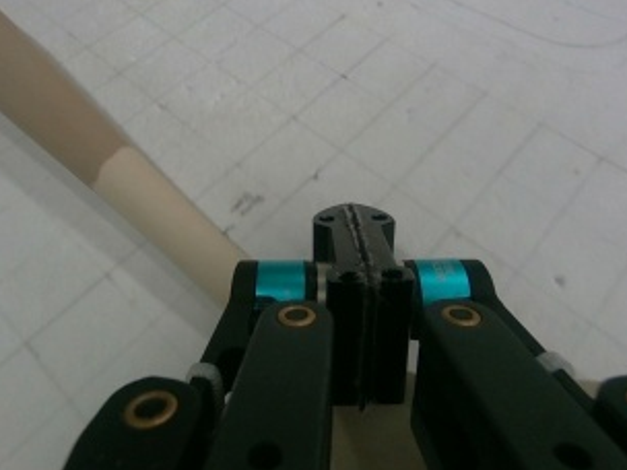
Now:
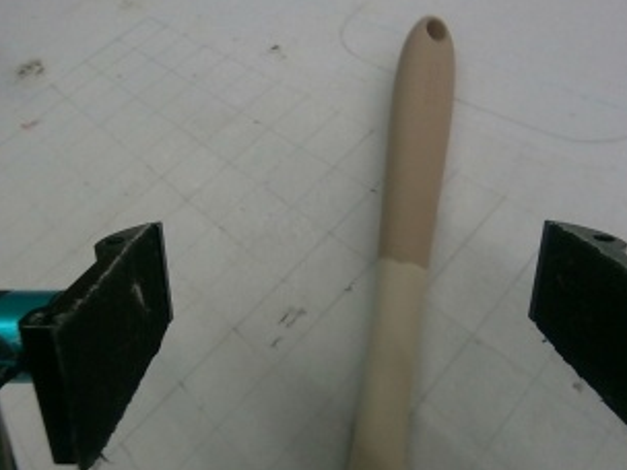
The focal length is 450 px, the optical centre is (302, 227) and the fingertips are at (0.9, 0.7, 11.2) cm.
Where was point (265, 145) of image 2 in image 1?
[217, 21]
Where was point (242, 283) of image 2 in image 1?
[187, 166]
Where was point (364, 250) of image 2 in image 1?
[332, 137]
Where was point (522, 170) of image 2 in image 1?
[505, 67]
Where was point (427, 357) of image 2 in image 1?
[404, 247]
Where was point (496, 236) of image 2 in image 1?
[478, 130]
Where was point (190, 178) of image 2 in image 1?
[125, 50]
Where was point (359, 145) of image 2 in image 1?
[329, 29]
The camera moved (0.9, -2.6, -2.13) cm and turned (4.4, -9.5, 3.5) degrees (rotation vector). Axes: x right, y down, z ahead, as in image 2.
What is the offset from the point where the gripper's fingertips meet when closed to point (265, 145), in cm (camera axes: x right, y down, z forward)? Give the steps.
In image 1: (217, 21)
Lens distortion: small
With the camera's turn undone = (217, 21) rotated by (-4.4, 9.5, -3.5) degrees = (283, 68)
Parallax in y = 68 - 145 = -77 px
Pixels from centre = 68 - 227 = -159 px
Depth = (focal length × move down - pixels from centre × move ahead) / parallax = (450 × (-2.6) - (-159) × (-2.13)) / (-77) = (-1170 - 338.67) / (-77) = -1508.67 / (-77) = 19.6 cm
Right of the camera = (x - centre x) × depth / focal length = (265 - 302) × 19.6 / 450 = -1.6 cm
Down from the camera = (y - centre y) × depth / focal length = (145 - 227) × 19.6 / 450 = -3.6 cm
From the fingertips = (right, down, depth) - fingertips = (-1.6, -3.6, 19.6) - (0.9, 0.7, 11.2) = (-2.5, -4.3, 8.4) cm
Would closing now pinch that exact spot? no
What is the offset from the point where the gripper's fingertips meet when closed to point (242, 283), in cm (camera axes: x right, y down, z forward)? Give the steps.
In image 1: (187, 166)
Lens distortion: small
With the camera's turn undone = (187, 166) rotated by (-4.4, 9.5, -3.5) degrees = (262, 207)
Parallax in y = 207 - 283 = -76 px
Pixels from centre = 207 - 227 = -20 px
Depth = (focal length × move down - pixels from centre × move ahead) / parallax = (450 × (-2.6) - (-20) × (-2.13)) / (-76) = (-1170 - 42.6) / (-76) = -1212.6 / (-76) = 16.0 cm
Right of the camera = (x - centre x) × depth / focal length = (242 - 302) × 16.0 / 450 = -2.1 cm
Down from the camera = (y - centre y) × depth / focal length = (283 - 227) × 16.0 / 450 = 2.0 cm
From the fingertips = (right, down, depth) - fingertips = (-2.1, 2.0, 16.0) - (0.9, 0.7, 11.2) = (-3.0, 1.3, 4.8) cm
Would closing now pinch that exact spot? no
